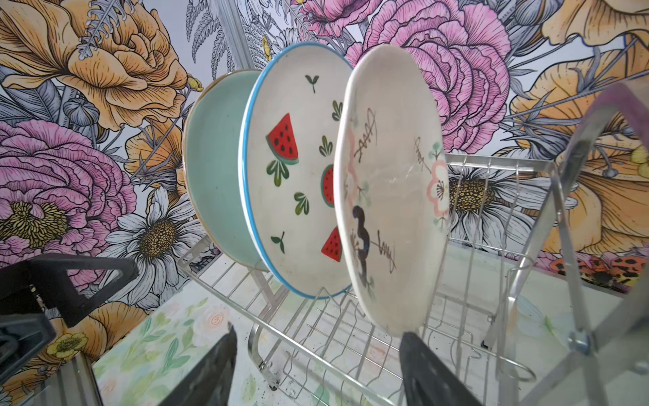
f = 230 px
How far is the surface at 173,324 from where the picture was taken? Tell me briefly.

Around 0.549 m.

So how far is the surface at 71,368 from the surface at 173,324? Answer in a sentence.

They're about 0.240 m apart.

Measure the straight-line distance from the surface at 245,207 to the surface at 358,125. Tell me briefly.

~0.086 m

I'm wondering how far the surface at 409,30 is from the surface at 407,258. Tell me briefly.

Straight line: 0.431 m.

Which of the surface at 358,125 and the surface at 71,368 is the camera farther from? Answer in a sentence.

I think the surface at 71,368.

Depth reading at the surface at 407,258? Answer in a sentence.

It's roughly 0.205 m from the lens.

